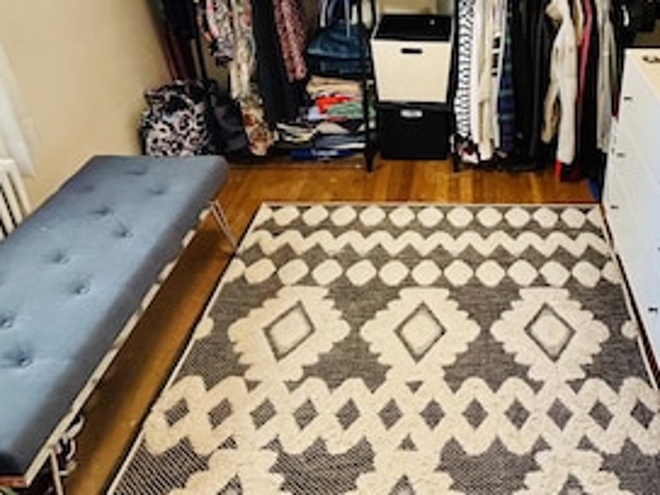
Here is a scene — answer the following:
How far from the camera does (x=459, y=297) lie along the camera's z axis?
2.18 metres

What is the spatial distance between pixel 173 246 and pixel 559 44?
163 centimetres

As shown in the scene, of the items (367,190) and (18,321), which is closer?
(18,321)

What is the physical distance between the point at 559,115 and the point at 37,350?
6.71 ft

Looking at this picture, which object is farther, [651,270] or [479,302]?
[479,302]

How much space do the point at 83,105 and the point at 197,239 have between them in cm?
68

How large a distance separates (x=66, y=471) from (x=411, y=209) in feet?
4.63

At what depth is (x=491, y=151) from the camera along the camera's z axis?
107 inches

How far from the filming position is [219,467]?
1.86 metres

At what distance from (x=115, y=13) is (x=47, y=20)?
0.42m

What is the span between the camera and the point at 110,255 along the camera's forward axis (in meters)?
1.94

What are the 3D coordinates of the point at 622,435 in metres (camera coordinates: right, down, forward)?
(0.81, 0.51, 1.67)

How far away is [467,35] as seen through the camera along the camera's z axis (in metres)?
2.43

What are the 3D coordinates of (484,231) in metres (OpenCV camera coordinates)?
(0.64, -0.07, 2.46)

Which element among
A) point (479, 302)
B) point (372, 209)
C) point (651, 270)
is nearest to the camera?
point (651, 270)

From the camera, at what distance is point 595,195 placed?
255 cm

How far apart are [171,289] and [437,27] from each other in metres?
1.52

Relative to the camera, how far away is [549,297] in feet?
6.91

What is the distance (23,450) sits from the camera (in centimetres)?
151

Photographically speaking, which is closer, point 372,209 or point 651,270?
point 651,270

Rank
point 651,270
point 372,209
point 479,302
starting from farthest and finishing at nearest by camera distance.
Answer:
point 372,209 > point 479,302 > point 651,270

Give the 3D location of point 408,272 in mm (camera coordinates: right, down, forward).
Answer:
(318, 80, 2332)

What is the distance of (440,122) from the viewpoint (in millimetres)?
2779
